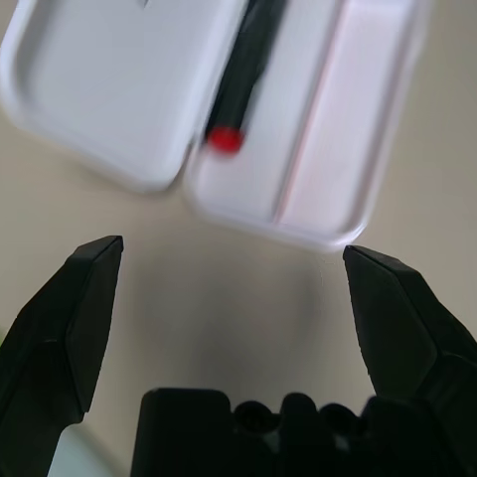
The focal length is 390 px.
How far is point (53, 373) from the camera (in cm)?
8.1
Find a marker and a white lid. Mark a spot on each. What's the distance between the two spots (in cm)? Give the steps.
Marker: at (261, 19), depth: about 19.5 cm
White lid: at (113, 79), depth: about 15.9 cm
Offset across the image: about 7.9 cm
Depth offset = 19.5 - 15.9 = 3.6 cm
Straight-line distance = sqrt(offset across the image^2 + depth offset^2) = sqrt(7.9^2 + 3.6^2) = 8.7 cm
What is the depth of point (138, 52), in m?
0.168
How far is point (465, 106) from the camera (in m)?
0.183
